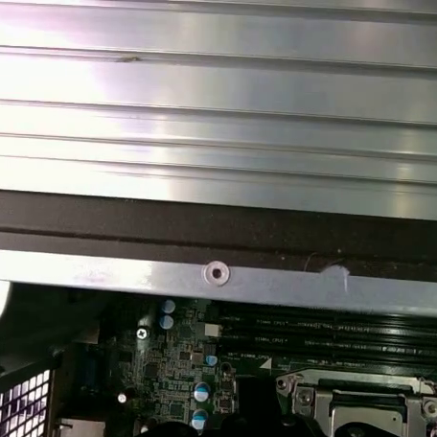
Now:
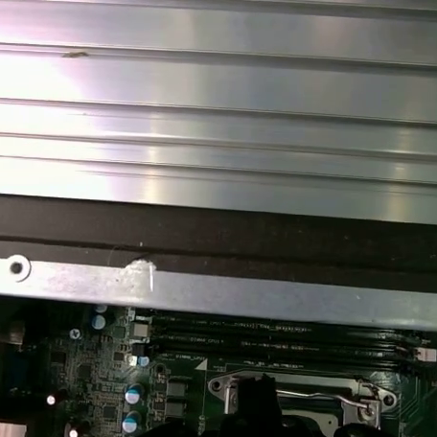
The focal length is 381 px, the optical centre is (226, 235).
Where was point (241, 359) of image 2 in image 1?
[305, 358]
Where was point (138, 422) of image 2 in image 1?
[206, 419]
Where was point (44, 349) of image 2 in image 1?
[111, 348]
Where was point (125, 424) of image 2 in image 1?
[193, 421]
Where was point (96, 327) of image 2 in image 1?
[164, 327]
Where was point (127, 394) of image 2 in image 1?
[196, 392]
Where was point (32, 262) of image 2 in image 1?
[230, 267]
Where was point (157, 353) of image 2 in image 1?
[221, 352]
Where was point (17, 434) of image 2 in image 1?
[96, 431]
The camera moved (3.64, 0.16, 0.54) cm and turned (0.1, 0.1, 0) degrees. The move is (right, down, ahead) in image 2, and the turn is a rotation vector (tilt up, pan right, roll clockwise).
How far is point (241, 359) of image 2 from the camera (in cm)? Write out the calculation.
Match in image 1: (305, 358)
Lens distortion: small
With the camera's turn undone = (305, 358) rotated by (-0.1, -0.1, 0) degrees = (304, 359)
Disparity in x = 304 - 241 = 63 px
Pixels from centre = 304 - 226 = 78 px
Depth = (focal length · move right - pixels from centre · move ahead) / disparity = (381 · 3.64 - 78 · 0.54) / 63 = (1386.84 - 42.12) / 63 = 1344.72 / 63 = 21.3 cm
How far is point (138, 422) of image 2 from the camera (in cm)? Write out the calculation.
Match in image 1: (206, 419)
Lens distortion: small
With the camera's turn undone = (206, 419) rotated by (-0.1, -0.1, 0) degrees = (205, 420)
Disparity in x = 205 - 138 = 67 px
Pixels from centre = 205 - 226 = -21 px
Depth = (focal length · move right - pixels from centre · move ahead) / disparity = (381 · 3.64 - (-21) · 0.54) / 67 = (1386.84 - (-11.34)) / 67 = 1398.18 / 67 = 20.9 cm
